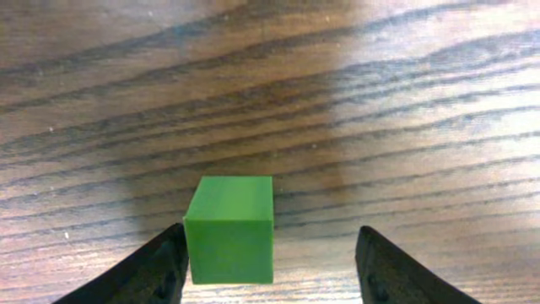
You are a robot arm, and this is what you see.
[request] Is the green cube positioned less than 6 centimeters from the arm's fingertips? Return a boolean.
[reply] true
